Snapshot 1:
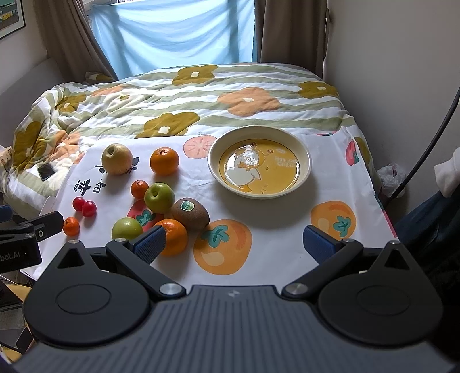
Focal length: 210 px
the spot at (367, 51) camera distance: 79.3 cm.
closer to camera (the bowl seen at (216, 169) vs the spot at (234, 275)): The spot at (234, 275).
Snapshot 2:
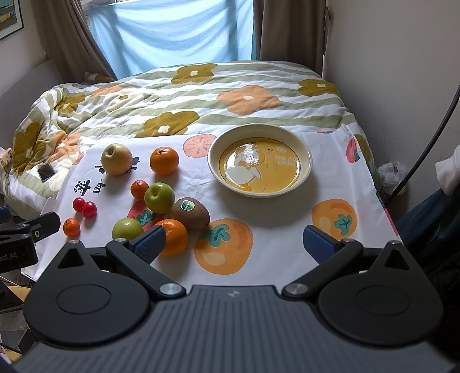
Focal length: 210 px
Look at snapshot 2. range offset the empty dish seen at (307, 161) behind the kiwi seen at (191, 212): 7.1 cm.
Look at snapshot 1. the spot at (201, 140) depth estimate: 49.6 cm.
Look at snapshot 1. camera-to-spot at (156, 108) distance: 98.7 cm.
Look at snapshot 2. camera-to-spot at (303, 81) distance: 107.6 cm.
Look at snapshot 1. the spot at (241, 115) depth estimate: 88.3 cm.
